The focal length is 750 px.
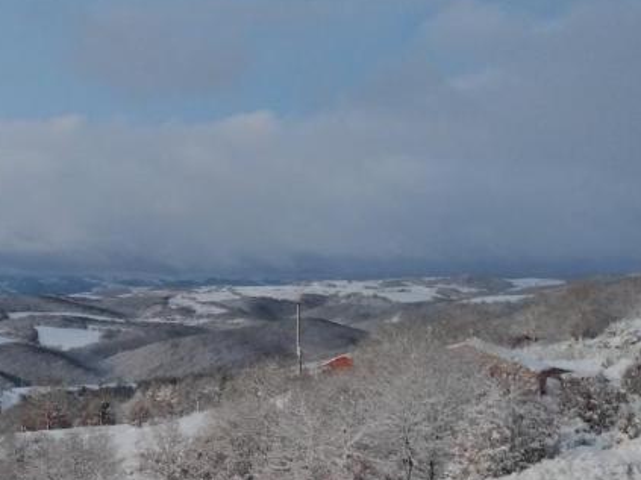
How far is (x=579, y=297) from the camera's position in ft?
207

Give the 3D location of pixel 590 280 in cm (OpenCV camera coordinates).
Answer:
(2199, 379, 6951)

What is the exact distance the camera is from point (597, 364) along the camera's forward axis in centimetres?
3489

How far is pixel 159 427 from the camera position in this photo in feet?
92.3

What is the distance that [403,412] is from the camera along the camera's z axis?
24392mm

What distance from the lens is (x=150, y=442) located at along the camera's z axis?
2757 cm

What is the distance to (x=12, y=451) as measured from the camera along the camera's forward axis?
32.0 metres

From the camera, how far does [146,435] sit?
30707 millimetres

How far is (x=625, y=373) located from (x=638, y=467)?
12556 millimetres

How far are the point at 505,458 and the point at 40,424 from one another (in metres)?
31.2

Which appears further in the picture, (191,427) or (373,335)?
(373,335)

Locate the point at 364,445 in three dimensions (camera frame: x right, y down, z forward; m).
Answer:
(1.36, 6.73, 24.63)

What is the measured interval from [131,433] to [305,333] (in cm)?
3543

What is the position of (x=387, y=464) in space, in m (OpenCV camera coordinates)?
(2.03, 7.10, 23.96)

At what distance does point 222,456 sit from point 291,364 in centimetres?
2160

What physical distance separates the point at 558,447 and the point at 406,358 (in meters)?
6.96

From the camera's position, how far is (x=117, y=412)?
49.5m

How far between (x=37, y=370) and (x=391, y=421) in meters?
57.3

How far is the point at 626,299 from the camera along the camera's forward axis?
58.2 metres
